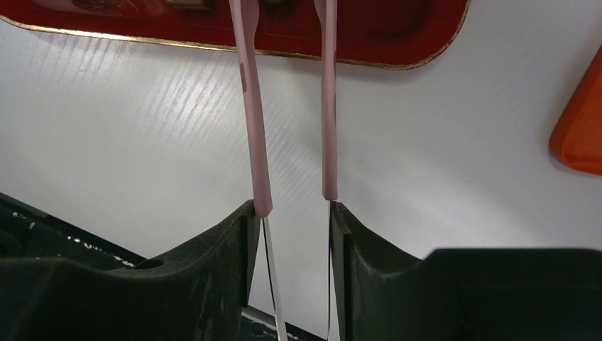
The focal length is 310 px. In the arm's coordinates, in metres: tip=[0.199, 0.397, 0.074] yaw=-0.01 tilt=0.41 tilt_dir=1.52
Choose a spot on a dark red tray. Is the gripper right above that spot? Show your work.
Dark red tray: pixel (395, 32)
Spot straight below the gripper: (297, 153)
Error right in the image ~ 0.055 m
Error up in the image ~ 0.075 m
Image right, in the arm's axes = (cos(yaw), sin(yaw)) = (cos(-0.01), sin(-0.01)) = (1.000, -0.010)
Image up, in the arm's axes = (-sin(yaw), cos(yaw)) = (0.010, 1.000)
Move = error right * image right + error up * image up = 0.055 * (1.000, -0.010) + 0.075 * (0.010, 1.000) = (0.056, 0.074) m
Goal = tip + move = (0.199, 0.397) + (0.056, 0.074) = (0.255, 0.471) m
Length of the move = sqrt(0.056**2 + 0.074**2) = 0.093 m
Lined up (within 0.02 m)? 0.093 >= 0.02, so no
